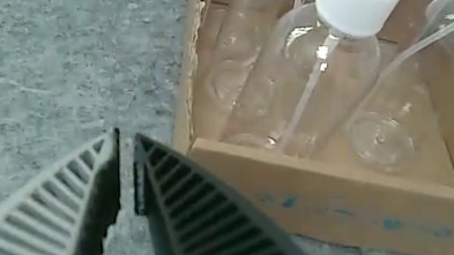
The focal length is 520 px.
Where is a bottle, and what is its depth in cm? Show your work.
Pixel: (318, 64)
Edges: (297, 9), (381, 57)
Apparent size = √((381 − 297)² + (57 − 9)²) = 97 px
Physical size ≈ 3.3 cm
Distance = focal length × physical size / apparent size = 520 × 3.3 / 97 = 17.7 cm
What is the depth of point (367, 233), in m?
0.206
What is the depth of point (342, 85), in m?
0.190
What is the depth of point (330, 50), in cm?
17.7
